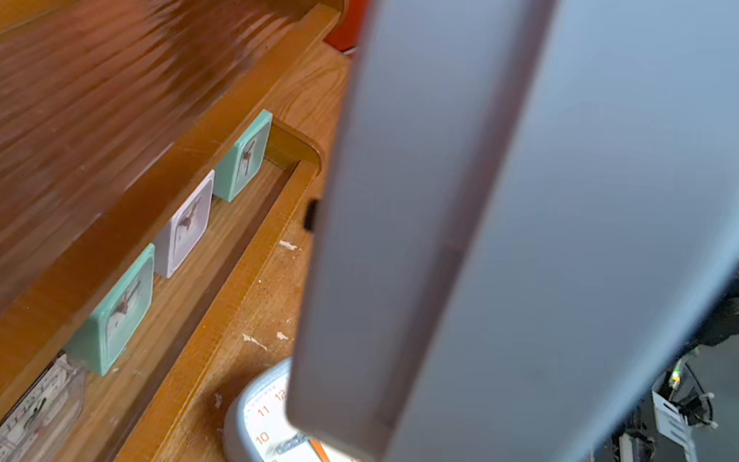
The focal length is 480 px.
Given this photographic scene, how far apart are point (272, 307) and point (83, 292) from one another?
23.9 cm

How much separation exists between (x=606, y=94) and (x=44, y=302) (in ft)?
0.522

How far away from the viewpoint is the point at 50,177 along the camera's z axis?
17.9cm

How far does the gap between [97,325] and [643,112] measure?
25.0cm

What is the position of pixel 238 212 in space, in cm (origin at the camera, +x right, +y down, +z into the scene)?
(-12.0, -1.5, 42.4)

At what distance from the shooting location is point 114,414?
0.269m

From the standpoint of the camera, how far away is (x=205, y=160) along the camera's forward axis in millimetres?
218

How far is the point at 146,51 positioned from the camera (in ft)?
0.857

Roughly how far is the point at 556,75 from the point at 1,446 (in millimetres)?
242

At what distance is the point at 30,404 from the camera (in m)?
0.196

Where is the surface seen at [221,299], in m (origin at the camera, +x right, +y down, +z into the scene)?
(-0.109, 0.047, 0.337)

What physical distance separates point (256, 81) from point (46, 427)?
208mm

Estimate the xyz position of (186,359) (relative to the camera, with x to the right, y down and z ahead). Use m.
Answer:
(-0.119, 0.079, 0.296)

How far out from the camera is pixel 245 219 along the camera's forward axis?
1.386ft

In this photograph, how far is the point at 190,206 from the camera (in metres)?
0.315

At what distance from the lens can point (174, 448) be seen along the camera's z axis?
278 millimetres

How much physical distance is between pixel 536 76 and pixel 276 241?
36.2cm

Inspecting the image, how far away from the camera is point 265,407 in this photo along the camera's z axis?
0.300 metres
